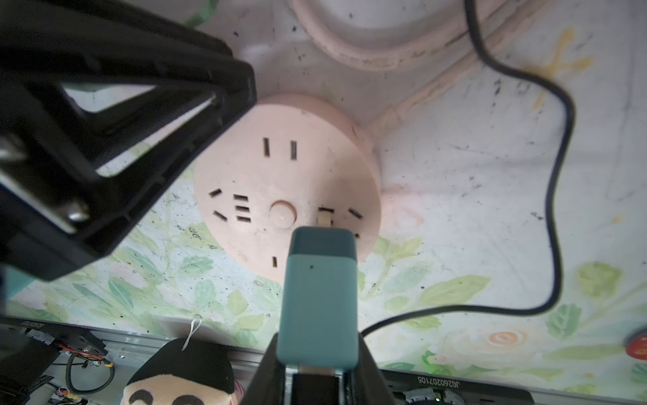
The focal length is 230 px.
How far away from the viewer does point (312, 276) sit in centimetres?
8.1

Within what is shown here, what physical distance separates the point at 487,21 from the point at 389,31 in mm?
37

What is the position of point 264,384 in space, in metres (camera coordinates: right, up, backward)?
(-0.015, -0.047, -0.066)

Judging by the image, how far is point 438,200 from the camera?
135 mm

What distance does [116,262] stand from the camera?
0.752ft

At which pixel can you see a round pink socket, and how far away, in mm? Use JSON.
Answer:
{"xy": [279, 168], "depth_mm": 102}

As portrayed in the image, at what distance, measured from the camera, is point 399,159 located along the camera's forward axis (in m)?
0.12

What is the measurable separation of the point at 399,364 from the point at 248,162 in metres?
0.27

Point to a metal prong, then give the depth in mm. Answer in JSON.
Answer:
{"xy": [324, 218], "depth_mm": 107}

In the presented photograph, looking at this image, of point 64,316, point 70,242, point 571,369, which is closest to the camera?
point 70,242

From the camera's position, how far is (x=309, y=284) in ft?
0.26

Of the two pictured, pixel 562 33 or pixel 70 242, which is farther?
pixel 562 33

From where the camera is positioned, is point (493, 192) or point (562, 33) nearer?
point (562, 33)

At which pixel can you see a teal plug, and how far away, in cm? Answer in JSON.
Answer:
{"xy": [320, 291], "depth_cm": 7.9}

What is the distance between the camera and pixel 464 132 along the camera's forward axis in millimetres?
111

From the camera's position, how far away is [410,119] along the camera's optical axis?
0.368 feet

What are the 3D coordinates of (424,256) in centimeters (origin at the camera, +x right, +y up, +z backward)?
(7.7, -2.9, -16.2)

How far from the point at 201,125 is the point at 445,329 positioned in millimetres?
241

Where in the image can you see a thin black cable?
[557,175]

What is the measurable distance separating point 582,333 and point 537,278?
8.0cm

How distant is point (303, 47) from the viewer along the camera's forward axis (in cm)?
10.2
